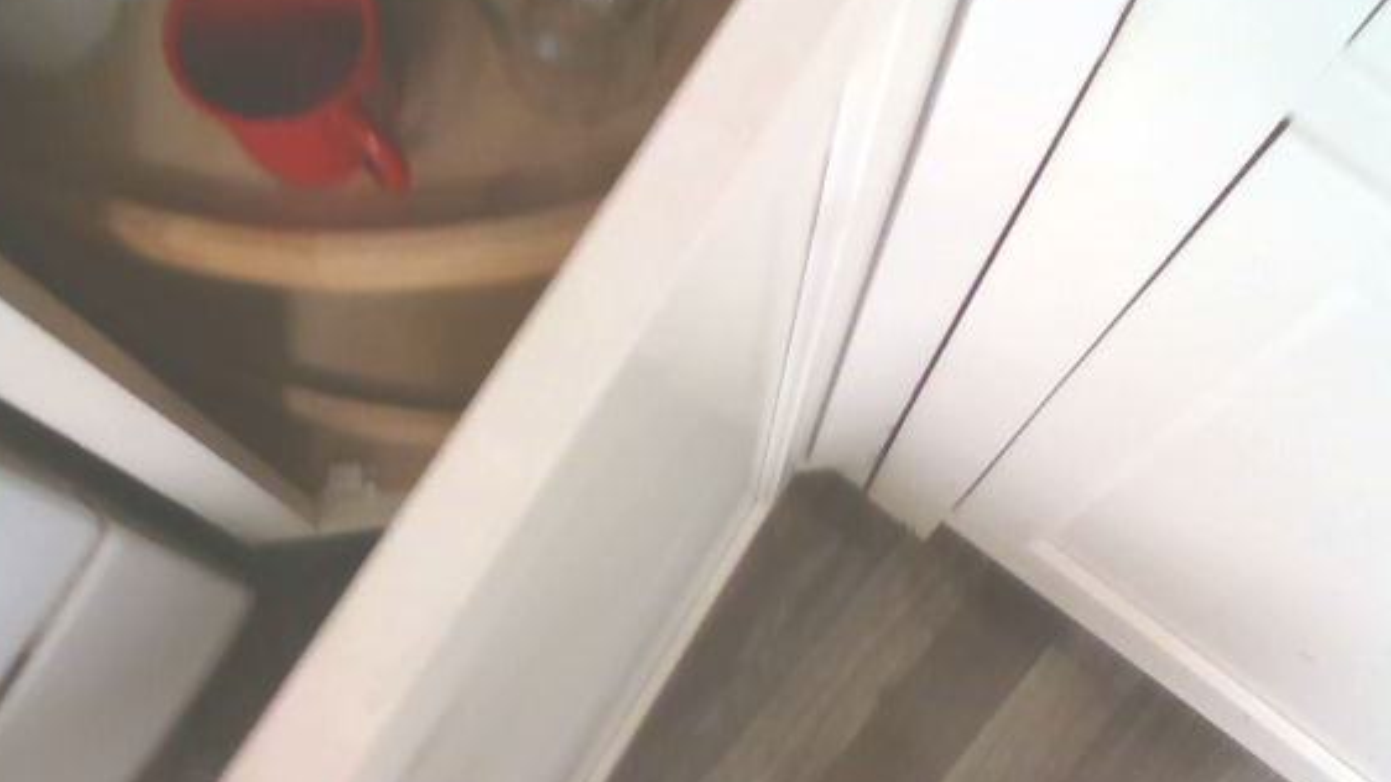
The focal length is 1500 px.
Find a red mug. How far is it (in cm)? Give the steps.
Position in the image: (271, 43)
Endpoints: (174, 76), (372, 76)
Span in pixels = 372 - 174 = 198 px
Real span ~ 8.4 cm
Distance = focal length * real span / span in pixels = 1500 * 8.4 / 198 = 63.6 cm
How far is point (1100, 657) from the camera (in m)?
1.060
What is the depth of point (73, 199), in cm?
67.5
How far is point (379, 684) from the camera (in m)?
0.279
